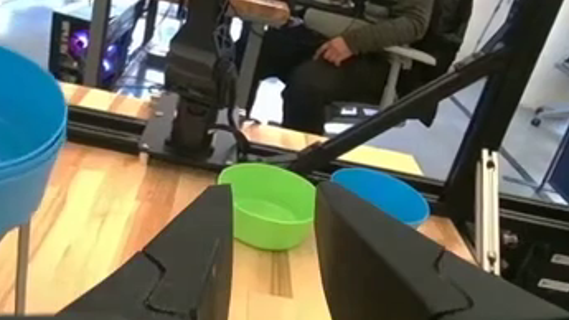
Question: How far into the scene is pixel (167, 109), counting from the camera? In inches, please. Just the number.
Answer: 29.3

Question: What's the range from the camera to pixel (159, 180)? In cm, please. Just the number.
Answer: 64.2

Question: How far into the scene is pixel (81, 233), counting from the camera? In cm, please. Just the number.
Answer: 51.8

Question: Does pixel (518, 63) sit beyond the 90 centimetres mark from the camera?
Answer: No

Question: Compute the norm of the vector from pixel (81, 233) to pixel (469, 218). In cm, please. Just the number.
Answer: 48.0

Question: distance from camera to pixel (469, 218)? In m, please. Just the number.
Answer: 0.720

